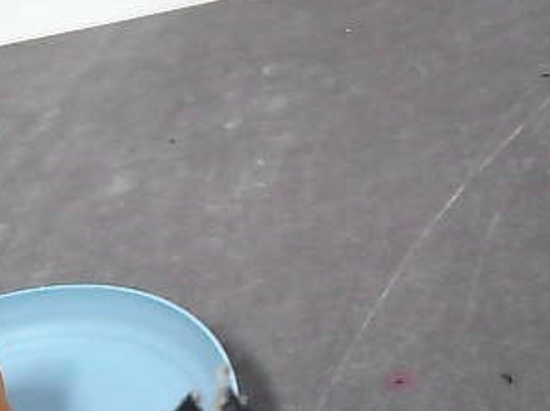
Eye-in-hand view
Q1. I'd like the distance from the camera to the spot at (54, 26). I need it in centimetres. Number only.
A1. 80.6

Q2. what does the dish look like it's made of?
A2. it looks like smooth plastic, though it's hard to be sure.

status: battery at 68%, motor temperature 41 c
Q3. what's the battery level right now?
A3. the battery is at 68%.

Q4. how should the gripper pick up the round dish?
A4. pinch it gently by the raised rim and keep it level as you lift.

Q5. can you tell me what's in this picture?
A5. a light blue plate sits in the lower left of a scuffed grey surface, with a bit of something orange at the left edge and dark gripper tips at the bottom.

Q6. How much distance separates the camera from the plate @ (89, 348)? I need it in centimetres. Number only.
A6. 35.0

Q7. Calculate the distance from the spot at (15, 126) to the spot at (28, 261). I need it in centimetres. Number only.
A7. 20.7

